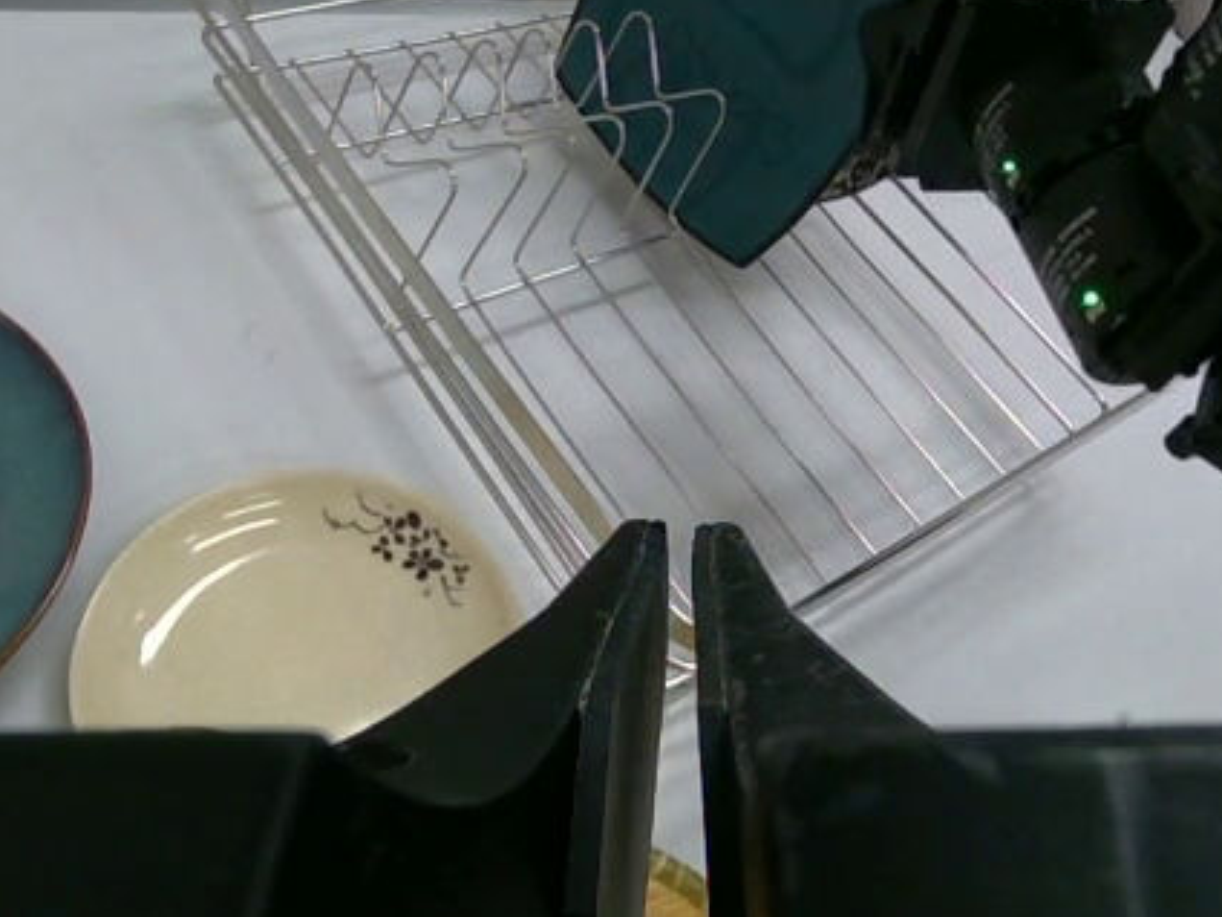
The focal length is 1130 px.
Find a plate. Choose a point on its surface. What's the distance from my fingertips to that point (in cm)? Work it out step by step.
Where the fingertips would meet: at (677, 540), depth ≈ 14.9 cm
Plate: at (298, 601), depth ≈ 41.5 cm
Forward = object depth - fingertip depth = 41.5 - 14.9 = 26.6 cm
Right of the fingertips ≈ -15.0 cm
Down from the fingertips ≈ 5.1 cm
Total distance = √(forward² + right² + down²) = √(26.6² + (-15.0)² + 5.1²) = 31.0 cm
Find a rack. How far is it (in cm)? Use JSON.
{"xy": [843, 393], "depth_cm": 57.0}
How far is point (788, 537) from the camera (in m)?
0.508
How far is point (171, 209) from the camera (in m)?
0.503
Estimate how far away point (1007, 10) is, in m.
0.341
